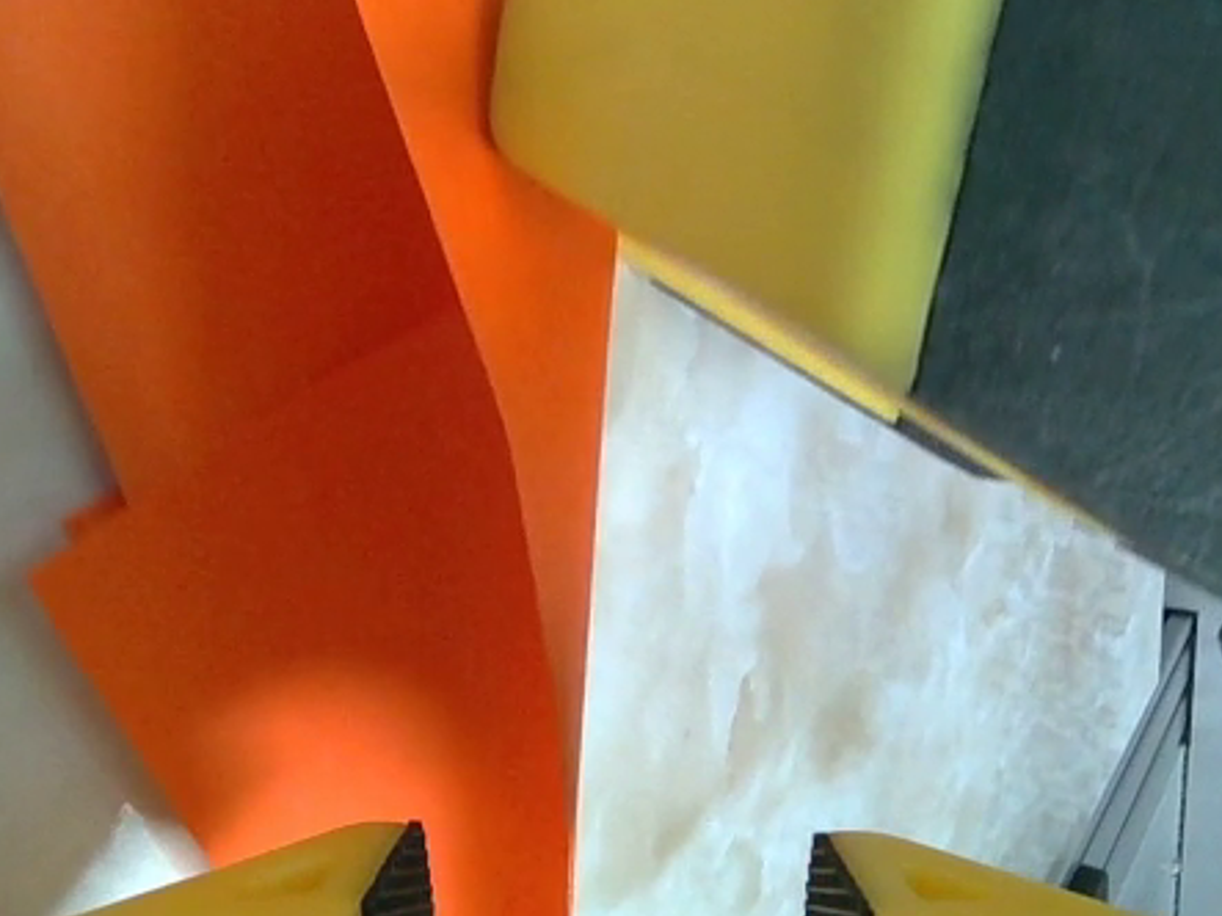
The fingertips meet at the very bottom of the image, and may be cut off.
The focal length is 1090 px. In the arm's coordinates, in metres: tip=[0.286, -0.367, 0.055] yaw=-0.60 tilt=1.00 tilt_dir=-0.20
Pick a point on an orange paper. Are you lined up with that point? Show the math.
Orange paper: pixel (302, 624)
Spot straight below the gripper: (421, 812)
Error right in the image ≈ -0.007 m
Error up in the image ≈ 0.019 m
Image right, in the arm's axes = (cos(yaw), sin(yaw)) = (cos(-0.60), sin(-0.60)) = (0.825, -0.565)
Image up, in the arm's axes = (-sin(yaw), cos(yaw)) = (0.565, 0.825)
Move = error right × image right + error up × image up = -0.007 × (0.825, -0.565) + 0.019 × (0.565, 0.825) = (0.005, 0.020) m
New position = tip + move = (0.286, -0.367) + (0.005, 0.020) = (0.291, -0.347) m
Length of the move = √(0.005² + 0.020²) = 0.021 m
Lined up (within 0.02 m)? 0.021 ≥ 0.02, so no
